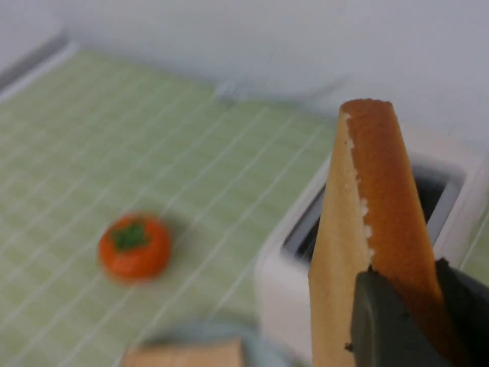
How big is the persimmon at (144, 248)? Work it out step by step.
Real size ~ 8.3 cm
Edge pixels: (99, 248), (171, 248)
Size in pixels = 171 - 99 = 72 px
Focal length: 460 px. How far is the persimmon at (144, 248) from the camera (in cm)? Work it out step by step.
Depth = focal length * real size / size in pixels = 460 * 8.3 / 72 = 53.0 cm
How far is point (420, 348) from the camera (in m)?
0.080
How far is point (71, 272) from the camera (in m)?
0.581
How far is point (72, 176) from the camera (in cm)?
69.5
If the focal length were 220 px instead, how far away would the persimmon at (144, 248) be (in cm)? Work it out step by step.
Depth = focal length * real size / size in pixels = 220 * 8.3 / 72 = 25.4 cm
